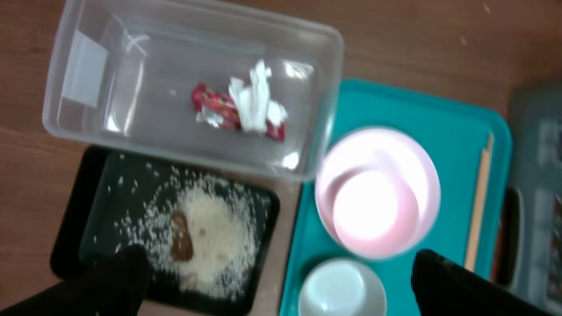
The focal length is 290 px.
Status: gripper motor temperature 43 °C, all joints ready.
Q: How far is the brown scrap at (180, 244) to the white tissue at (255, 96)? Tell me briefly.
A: Roughly 22.7 cm in a straight line.
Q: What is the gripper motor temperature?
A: 43 °C
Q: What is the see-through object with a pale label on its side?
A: A clear plastic bin
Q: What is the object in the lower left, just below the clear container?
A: A black tray with pale grains
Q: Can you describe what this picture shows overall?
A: Several containers sit on a brown wooden surface, seen from above. There is a clear bin with some crumpled litter in it, a black tray with pale grains scattered in it, and a teal tray holding round dishes. Dark gripper parts show along the bottom edge.
